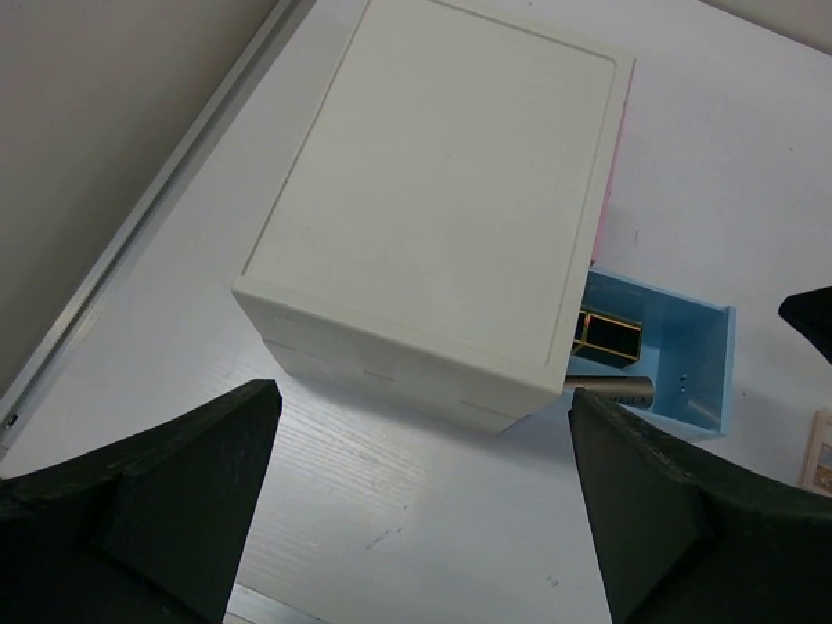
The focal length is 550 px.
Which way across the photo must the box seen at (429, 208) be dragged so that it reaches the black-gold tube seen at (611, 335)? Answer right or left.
Right.
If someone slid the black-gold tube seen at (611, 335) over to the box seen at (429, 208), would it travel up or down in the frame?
Up.
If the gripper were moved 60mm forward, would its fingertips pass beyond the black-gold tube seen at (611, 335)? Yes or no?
No.
